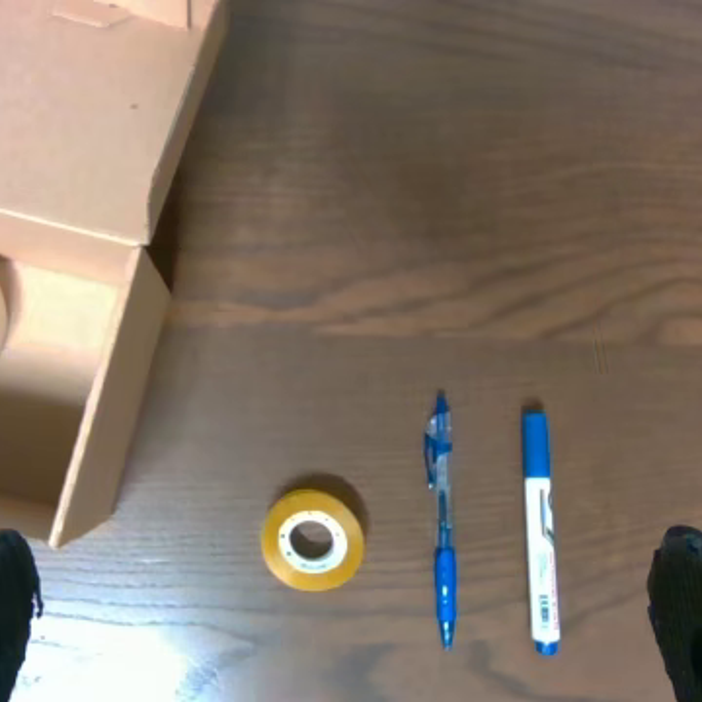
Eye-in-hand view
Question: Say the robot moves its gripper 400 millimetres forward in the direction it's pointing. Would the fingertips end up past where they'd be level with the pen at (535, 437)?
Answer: yep

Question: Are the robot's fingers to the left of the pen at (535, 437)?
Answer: yep

